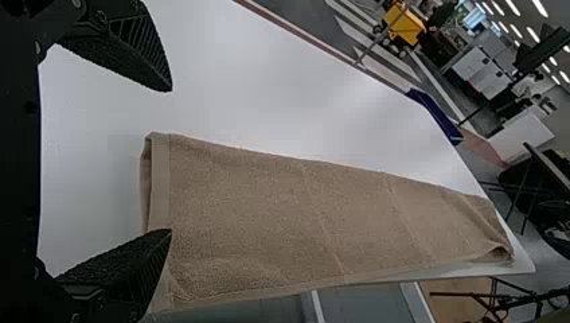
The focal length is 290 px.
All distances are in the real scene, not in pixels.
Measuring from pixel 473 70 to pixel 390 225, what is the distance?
794.9 cm

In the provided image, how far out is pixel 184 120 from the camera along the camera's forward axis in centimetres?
33.8

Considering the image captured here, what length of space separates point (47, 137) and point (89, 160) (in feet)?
0.115

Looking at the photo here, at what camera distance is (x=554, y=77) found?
5.603m

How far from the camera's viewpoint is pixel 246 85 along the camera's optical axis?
1.500ft

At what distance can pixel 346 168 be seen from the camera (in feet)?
1.483

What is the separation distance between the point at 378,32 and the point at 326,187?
18.549 feet

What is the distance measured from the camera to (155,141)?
28.4cm

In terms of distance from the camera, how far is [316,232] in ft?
1.169

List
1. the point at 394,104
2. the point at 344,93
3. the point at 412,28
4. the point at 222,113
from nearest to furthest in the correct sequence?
1. the point at 222,113
2. the point at 344,93
3. the point at 394,104
4. the point at 412,28

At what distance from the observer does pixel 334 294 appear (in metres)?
1.410

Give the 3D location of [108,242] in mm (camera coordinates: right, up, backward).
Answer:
(-135, -63, -220)

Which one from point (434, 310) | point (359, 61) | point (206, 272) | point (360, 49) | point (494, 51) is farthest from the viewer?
point (494, 51)

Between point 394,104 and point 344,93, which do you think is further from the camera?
point 394,104

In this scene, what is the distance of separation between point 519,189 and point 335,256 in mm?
4247

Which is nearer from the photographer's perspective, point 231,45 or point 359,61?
point 231,45

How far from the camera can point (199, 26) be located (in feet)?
1.588

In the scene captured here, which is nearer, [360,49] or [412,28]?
[360,49]

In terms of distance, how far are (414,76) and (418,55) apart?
1.849 meters

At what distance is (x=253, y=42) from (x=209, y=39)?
0.111 m

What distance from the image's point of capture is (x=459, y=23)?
6.596 metres

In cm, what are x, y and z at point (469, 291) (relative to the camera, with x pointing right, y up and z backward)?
(147.0, -104.4, -229.4)

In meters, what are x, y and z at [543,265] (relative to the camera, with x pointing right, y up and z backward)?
(3.047, -1.245, -3.400)
